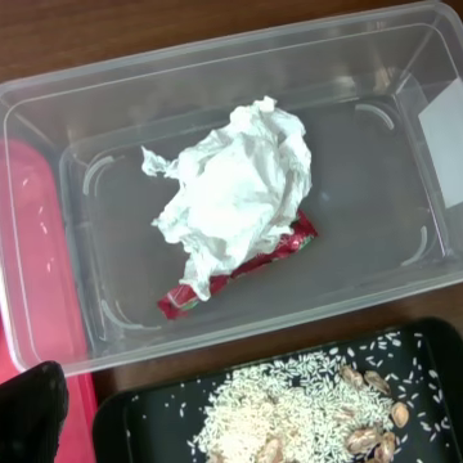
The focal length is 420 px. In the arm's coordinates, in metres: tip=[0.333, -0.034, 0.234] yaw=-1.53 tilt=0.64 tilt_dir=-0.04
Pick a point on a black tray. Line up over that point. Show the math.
Black tray: pixel (143, 430)
Where the gripper would land: (250, 336)
Error right in the image ~ -0.081 m
Error up in the image ~ -0.069 m
Image right, in the arm's axes = (cos(yaw), sin(yaw)) = (cos(-1.53), sin(-1.53)) = (0.041, -0.999)
Image up, in the arm's axes = (-sin(yaw), cos(yaw)) = (0.999, 0.041)
Move = error right * image right + error up * image up = -0.081 * (0.041, -0.999) + (-0.069) * (0.999, 0.041) = (-0.072, 0.078) m
Target = tip + move = (0.333, -0.034) + (-0.072, 0.078) = (0.261, 0.044) m
Distance to move = sqrt((-0.072)**2 + 0.078**2) = 0.106 m
Lined up before the move (within 0.02 m)? 0.106 >= 0.02, so no
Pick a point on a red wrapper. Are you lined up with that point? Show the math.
Red wrapper: pixel (180, 300)
Where the gripper would land: (250, 336)
Error right in the image ~ -0.054 m
Error up in the image ~ 0.027 m
Image right, in the arm's axes = (cos(yaw), sin(yaw)) = (cos(-1.53), sin(-1.53)) = (0.041, -0.999)
Image up, in the arm's axes = (-sin(yaw), cos(yaw)) = (0.999, 0.041)
Move = error right * image right + error up * image up = -0.054 * (0.041, -0.999) + 0.027 * (0.999, 0.041) = (0.025, 0.055) m
Target = tip + move = (0.333, -0.034) + (0.025, 0.055) = (0.358, 0.021) m
Distance to move = sqrt(0.025**2 + 0.055**2) = 0.060 m
Lined up (within 0.02 m)? 0.060 >= 0.02, so no
